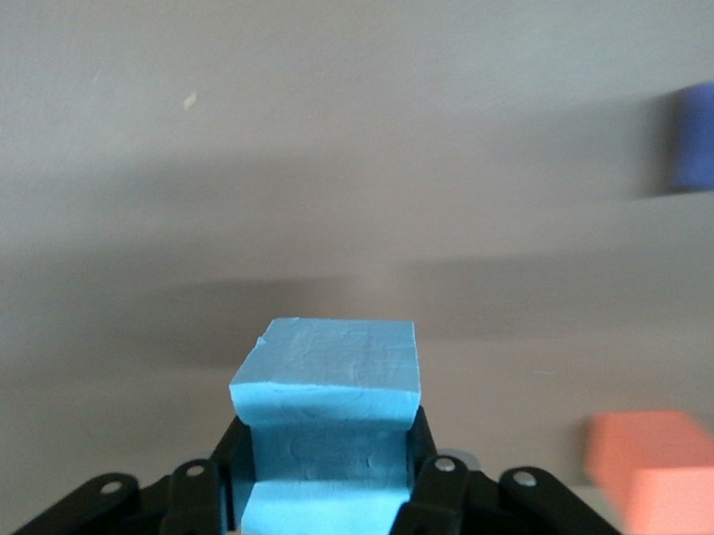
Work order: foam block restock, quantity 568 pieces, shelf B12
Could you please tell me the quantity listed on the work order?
The quantity listed is 568 pieces.
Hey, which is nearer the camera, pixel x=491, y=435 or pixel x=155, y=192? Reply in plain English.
Between pixel x=491, y=435 and pixel x=155, y=192, the one closer to the camera is pixel x=155, y=192.
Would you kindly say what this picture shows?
It shows a black gripper around a light blue block above a plain greyish surface, with an orange block and a dark blue object near the right edge.
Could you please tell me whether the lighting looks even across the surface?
No, the lighting is uneven, with soft, darker shadow bands across the surface.
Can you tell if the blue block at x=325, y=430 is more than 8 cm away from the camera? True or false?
True.
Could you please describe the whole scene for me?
A light blue block sits between two black gripper fingers at the bottom of the view. Behind it is a plain greyish surface with soft shadows. An orange block is at the lower right, and a dark blue object is partly cut off at the upper right edge.
